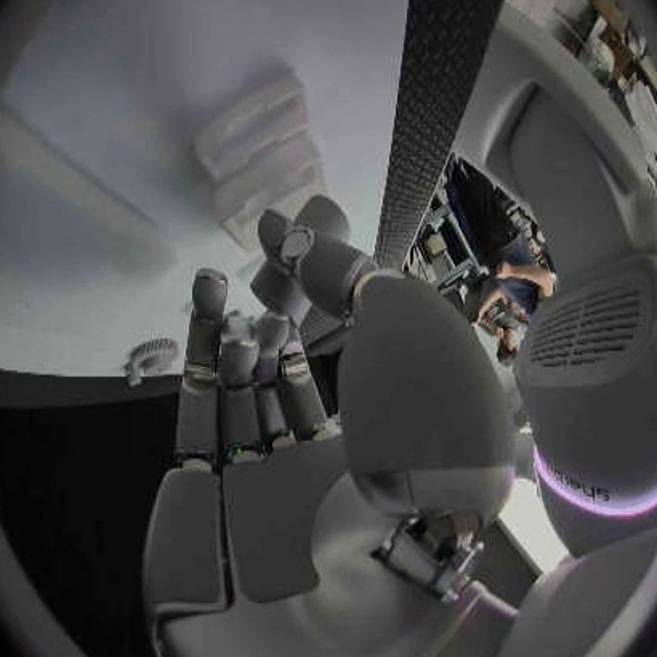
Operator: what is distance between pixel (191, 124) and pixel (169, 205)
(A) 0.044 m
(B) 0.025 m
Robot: A
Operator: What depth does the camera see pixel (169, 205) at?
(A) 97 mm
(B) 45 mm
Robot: A
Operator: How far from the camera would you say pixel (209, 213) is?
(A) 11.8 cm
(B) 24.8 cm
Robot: A
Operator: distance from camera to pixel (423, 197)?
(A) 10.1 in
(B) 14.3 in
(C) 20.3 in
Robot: A
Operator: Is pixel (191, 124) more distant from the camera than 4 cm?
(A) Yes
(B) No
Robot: A
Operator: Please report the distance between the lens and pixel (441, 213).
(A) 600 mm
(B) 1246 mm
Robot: B
